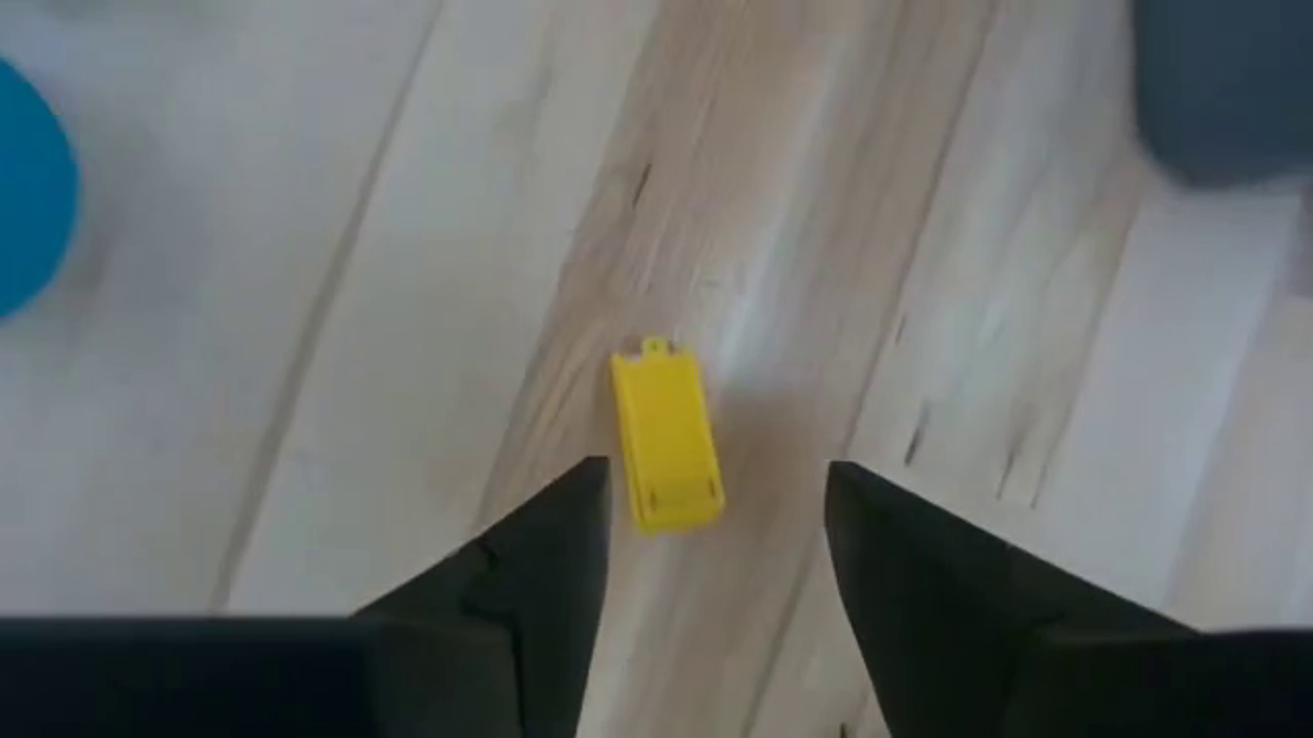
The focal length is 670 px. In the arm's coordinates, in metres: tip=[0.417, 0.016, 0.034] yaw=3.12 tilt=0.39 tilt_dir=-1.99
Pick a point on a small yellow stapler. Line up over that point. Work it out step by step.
Small yellow stapler: pixel (665, 435)
Where the gripper would land: (690, 465)
Gap right in the image ≈ -0.004 m
Gap up in the image ≈ 0.006 m
Image right, in the arm's axes = (cos(yaw), sin(yaw)) = (cos(3.12), sin(3.12)) = (-1.000, 0.022)
Image up, in the arm's axes = (-sin(yaw), cos(yaw)) = (-0.022, -1.000)
Move = gap right × image right + gap up × image up = -0.004 × (-1.000, 0.022) + 0.006 × (-0.022, -1.000) = (0.004, -0.006) m
Target = tip + move = (0.417, 0.016) + (0.004, -0.006) = (0.421, 0.010) m
Length of the move = √(0.004² + (-0.006)²) = 0.007 m
Lined up already (within 0.02 m)? 0.007 < 0.02, so yes
